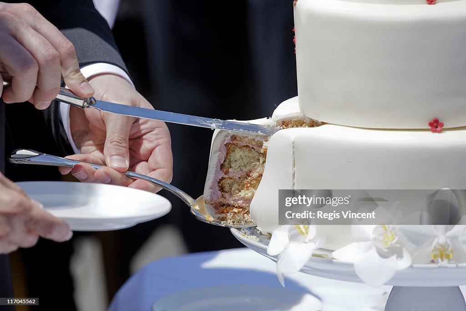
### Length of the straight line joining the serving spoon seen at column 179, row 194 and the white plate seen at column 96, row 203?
Best guess: 13.5 centimeters.

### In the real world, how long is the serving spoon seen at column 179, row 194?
Probably 25.5 centimeters.

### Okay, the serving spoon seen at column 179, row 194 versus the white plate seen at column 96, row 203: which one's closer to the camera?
The white plate is closest.

